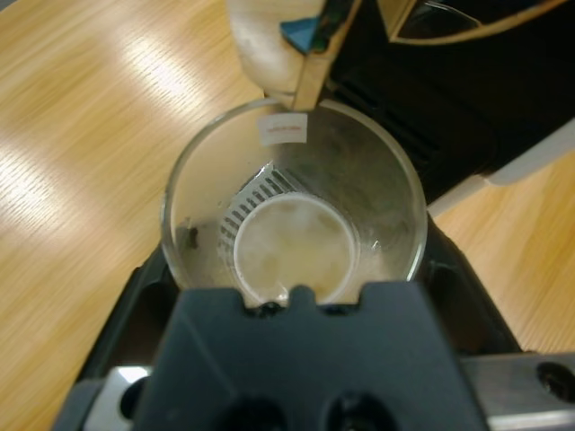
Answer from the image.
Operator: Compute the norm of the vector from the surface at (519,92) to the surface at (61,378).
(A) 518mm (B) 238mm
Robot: B
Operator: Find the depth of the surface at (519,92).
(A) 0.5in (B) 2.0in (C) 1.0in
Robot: B
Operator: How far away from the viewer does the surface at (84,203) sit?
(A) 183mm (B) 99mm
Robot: A
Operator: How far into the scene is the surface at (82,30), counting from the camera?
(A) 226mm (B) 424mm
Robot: A
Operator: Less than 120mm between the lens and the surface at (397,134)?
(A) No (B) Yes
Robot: B
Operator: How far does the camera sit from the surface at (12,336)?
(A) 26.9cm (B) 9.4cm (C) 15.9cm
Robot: C
